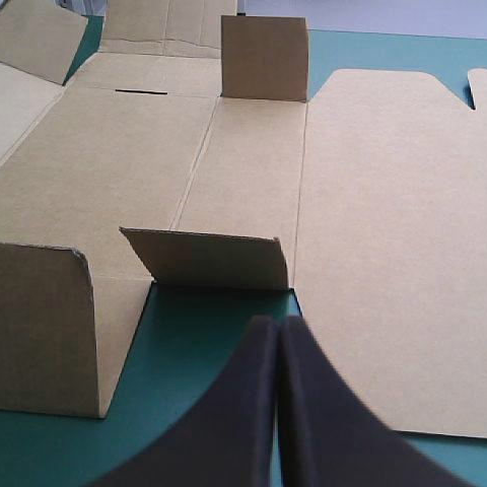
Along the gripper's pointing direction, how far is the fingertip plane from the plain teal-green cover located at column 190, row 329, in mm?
175 millimetres.

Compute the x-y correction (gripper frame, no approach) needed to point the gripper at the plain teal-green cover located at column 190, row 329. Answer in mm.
55 millimetres left and 107 millimetres down.

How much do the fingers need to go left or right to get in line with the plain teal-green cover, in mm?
55 millimetres left.

